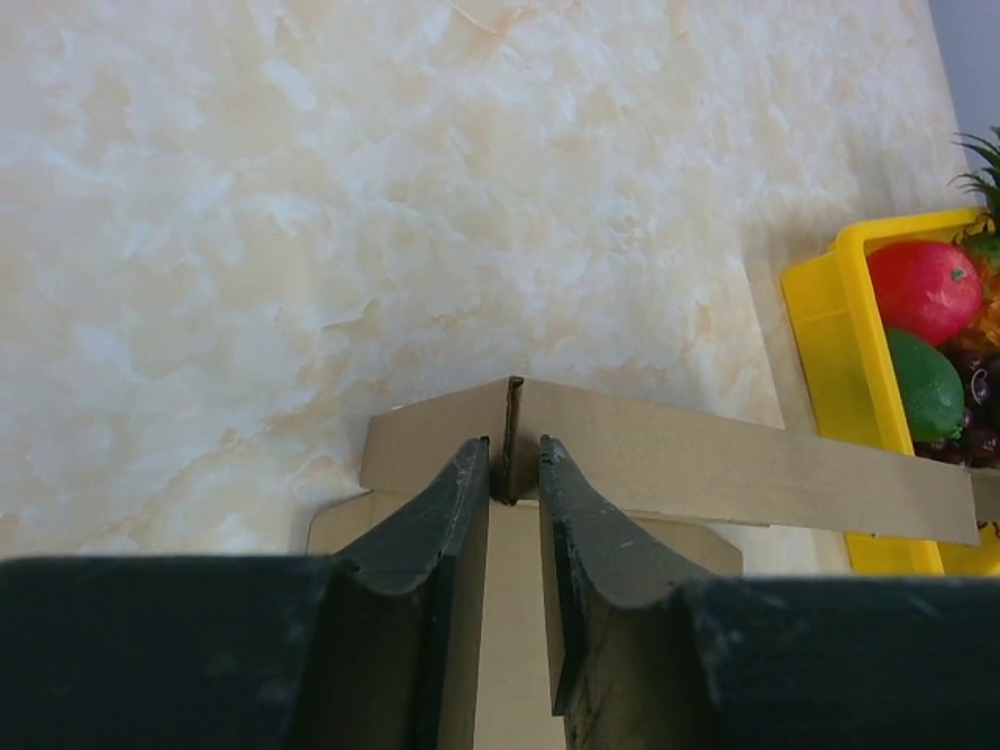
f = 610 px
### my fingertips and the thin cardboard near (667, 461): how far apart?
4.6 centimeters.

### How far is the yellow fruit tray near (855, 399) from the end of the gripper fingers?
32.3 centimeters.

